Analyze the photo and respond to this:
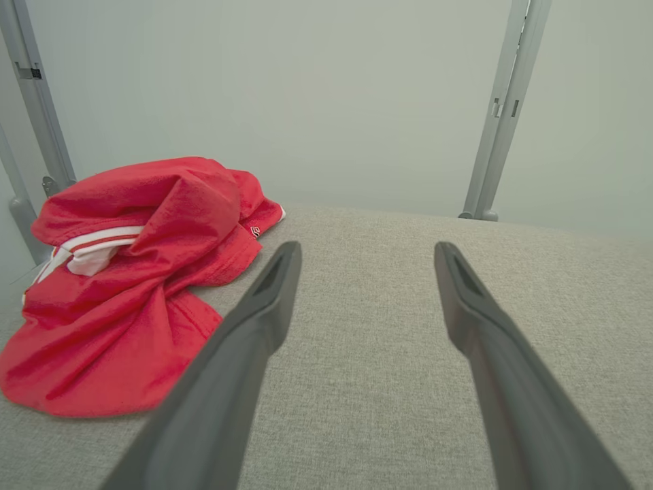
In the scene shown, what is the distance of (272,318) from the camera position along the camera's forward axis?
0.269 ft

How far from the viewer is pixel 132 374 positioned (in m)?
0.223

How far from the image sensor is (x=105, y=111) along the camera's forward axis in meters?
0.755

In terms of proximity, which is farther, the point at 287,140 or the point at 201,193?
the point at 287,140

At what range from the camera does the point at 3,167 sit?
67.6 centimetres

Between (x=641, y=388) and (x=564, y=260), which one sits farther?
(x=564, y=260)

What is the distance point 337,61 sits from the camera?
2.129 feet

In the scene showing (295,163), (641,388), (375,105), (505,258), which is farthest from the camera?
(295,163)

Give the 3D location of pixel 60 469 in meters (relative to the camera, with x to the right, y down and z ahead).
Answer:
(-0.146, 0.124, 0.190)

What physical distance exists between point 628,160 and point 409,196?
0.499 m

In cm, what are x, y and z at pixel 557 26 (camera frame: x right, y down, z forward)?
(44.1, -41.9, 57.3)

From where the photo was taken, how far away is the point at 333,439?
200 millimetres

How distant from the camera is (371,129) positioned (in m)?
0.709

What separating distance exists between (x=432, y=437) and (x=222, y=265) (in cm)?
21.6

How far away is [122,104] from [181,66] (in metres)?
0.167

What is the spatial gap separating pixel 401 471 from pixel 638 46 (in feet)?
2.806

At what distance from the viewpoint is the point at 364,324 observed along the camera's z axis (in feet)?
0.892

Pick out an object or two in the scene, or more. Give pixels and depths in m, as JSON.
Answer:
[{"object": "garment", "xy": [126, 286], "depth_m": 0.269}]
